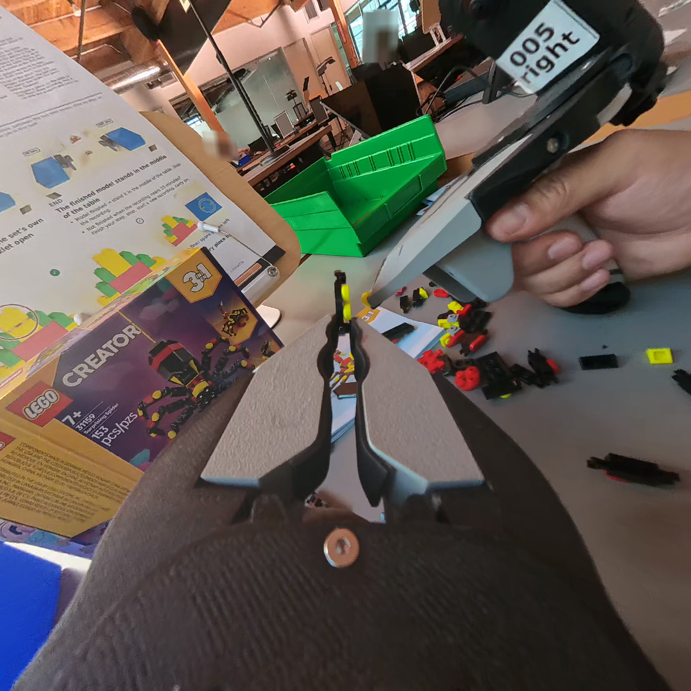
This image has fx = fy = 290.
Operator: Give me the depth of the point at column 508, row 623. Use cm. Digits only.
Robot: 4.2
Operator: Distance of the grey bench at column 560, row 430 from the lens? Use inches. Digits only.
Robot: 6.1
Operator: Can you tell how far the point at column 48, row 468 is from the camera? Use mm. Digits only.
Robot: 176
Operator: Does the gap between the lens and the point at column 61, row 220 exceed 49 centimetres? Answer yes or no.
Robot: no
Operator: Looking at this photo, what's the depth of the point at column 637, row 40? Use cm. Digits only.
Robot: 13.7
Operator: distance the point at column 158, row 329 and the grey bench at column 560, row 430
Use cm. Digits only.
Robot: 26.2
